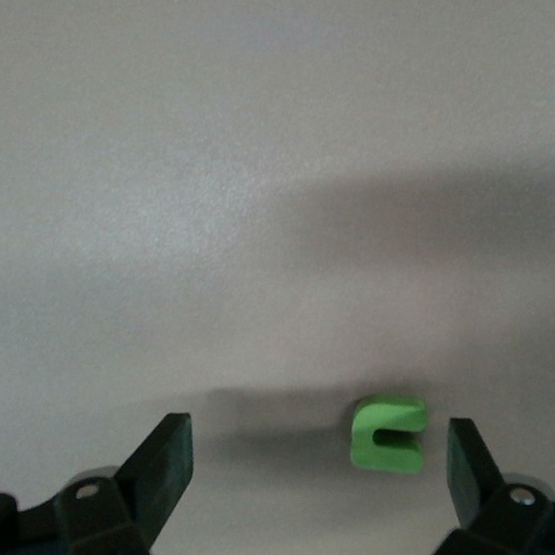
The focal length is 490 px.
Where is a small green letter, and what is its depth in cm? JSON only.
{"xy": [389, 435], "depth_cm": 16.5}
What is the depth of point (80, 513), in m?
0.099
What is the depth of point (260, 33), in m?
0.155
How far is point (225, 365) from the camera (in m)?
0.167
